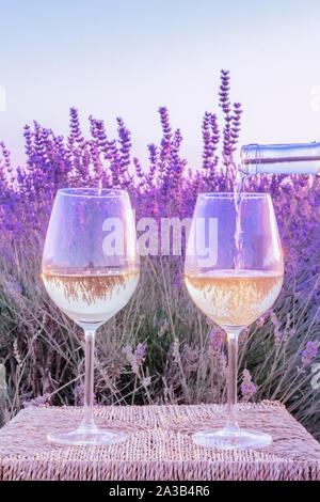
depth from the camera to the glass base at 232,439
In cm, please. 97.9 cm or so.
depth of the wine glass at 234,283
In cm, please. 99.0 cm or so.
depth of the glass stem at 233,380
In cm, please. 100.7 cm or so.
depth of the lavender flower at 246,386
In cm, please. 122.4 cm or so.
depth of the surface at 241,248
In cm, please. 99.4 cm or so.
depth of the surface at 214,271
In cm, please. 99.3 cm or so.
